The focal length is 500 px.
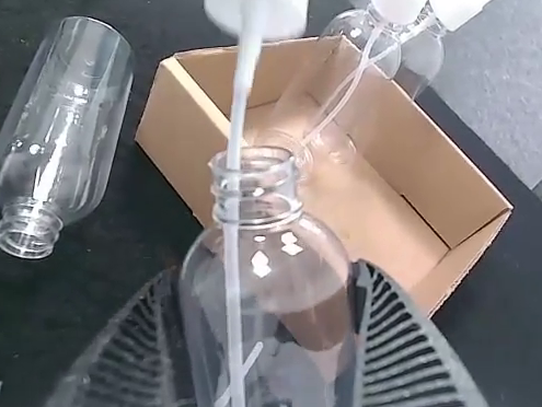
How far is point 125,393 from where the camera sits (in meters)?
0.086

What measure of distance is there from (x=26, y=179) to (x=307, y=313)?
125 millimetres

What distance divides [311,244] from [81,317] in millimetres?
118

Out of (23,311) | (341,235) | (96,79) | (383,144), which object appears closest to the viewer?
(23,311)

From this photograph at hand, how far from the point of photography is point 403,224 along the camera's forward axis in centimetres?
30.2

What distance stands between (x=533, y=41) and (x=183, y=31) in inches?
12.29

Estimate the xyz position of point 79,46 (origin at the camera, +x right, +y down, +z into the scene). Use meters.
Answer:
(-0.082, -0.068, 0.220)

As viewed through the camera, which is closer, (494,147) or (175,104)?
(175,104)

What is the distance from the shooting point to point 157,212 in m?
0.232

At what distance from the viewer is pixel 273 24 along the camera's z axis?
0.357 ft

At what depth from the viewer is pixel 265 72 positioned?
0.290 m

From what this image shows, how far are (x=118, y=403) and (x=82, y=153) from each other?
0.435 ft

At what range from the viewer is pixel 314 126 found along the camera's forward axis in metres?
0.292

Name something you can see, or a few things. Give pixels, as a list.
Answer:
- open clear bottle (278, 320)

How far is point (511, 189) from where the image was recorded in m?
0.387

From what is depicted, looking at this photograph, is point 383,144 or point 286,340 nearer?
point 286,340

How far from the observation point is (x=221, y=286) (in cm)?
10.6

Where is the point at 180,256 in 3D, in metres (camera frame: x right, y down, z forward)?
(-0.040, 0.024, 0.223)
